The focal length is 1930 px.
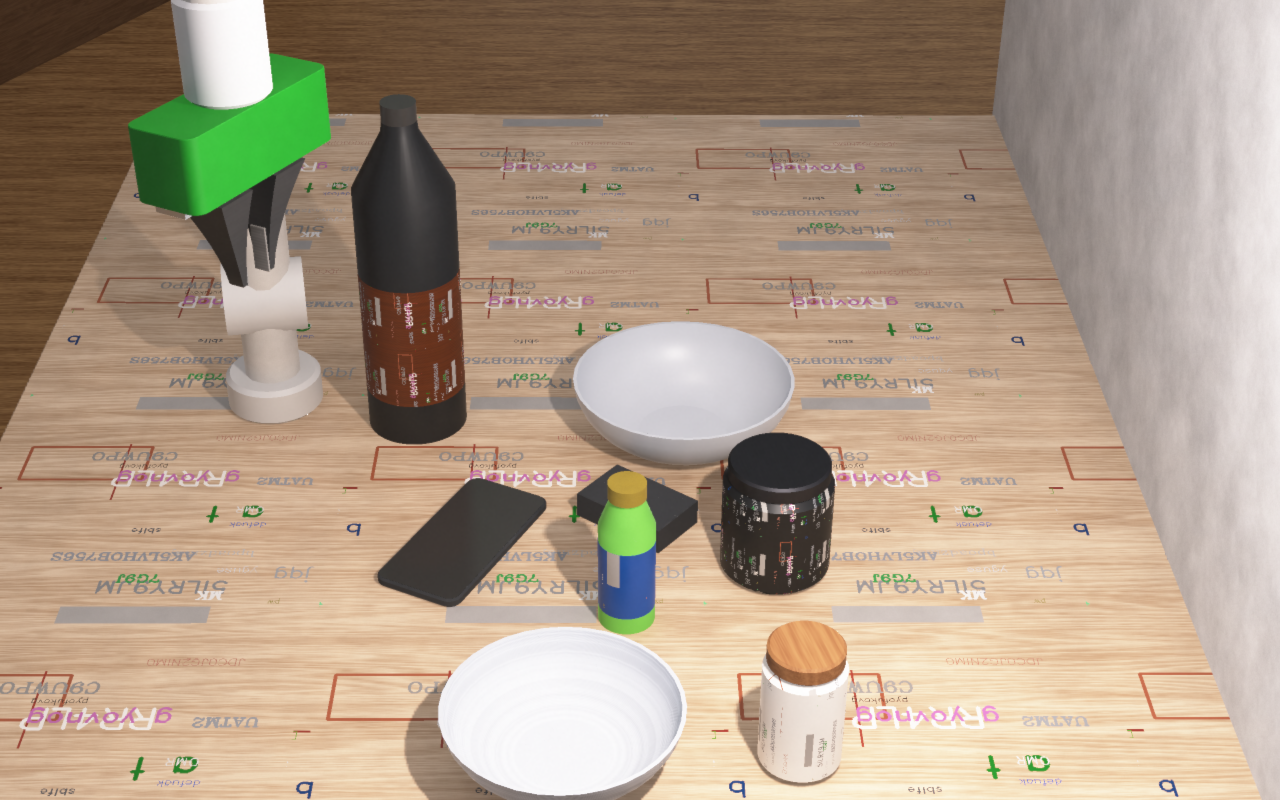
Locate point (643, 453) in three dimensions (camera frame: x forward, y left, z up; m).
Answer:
(1.650, -0.003, -0.046)

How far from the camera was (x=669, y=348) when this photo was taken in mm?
1791

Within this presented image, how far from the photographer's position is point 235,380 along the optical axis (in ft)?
5.712

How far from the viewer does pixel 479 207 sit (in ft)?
6.904

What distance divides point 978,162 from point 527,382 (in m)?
0.684

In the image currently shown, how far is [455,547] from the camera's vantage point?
1.580 meters

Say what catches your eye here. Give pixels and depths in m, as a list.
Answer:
- bowl [682, 390]: 1.782 m

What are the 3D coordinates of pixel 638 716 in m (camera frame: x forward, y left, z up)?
(1.404, 0.001, -0.230)

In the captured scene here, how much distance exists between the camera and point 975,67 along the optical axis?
4.588m

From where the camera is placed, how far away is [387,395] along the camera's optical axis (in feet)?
5.567

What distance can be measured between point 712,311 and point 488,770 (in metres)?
0.684

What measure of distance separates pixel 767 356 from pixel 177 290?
2.025 ft

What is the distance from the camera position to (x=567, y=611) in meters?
1.525

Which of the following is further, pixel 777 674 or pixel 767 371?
pixel 767 371

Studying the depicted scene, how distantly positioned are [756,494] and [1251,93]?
0.468 meters

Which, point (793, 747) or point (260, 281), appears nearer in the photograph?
point (793, 747)

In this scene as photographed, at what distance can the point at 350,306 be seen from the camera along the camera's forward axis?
1.923m

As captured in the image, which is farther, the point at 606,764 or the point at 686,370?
the point at 686,370
